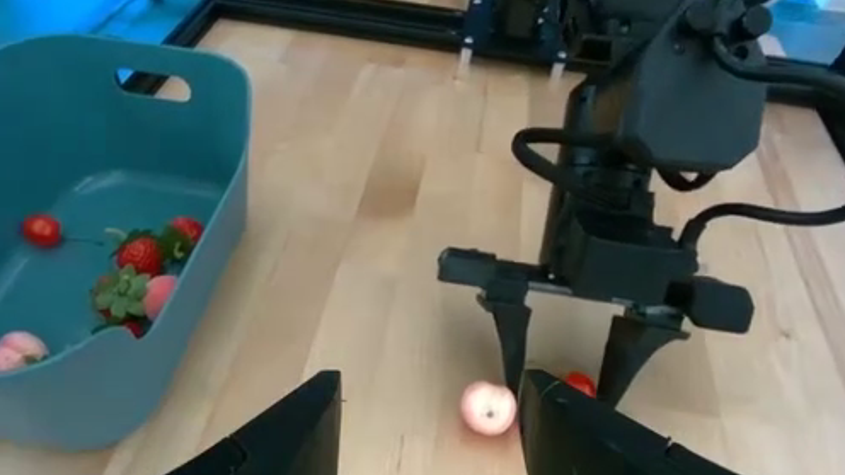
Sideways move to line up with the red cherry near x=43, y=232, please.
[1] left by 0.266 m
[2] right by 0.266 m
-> 1
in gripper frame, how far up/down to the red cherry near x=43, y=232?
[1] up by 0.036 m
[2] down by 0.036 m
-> 2
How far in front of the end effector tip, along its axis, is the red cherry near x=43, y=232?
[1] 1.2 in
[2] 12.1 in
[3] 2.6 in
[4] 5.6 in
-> 2
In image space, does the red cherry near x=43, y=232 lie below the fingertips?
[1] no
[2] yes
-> 1
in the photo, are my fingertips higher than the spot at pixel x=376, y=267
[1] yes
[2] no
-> 2
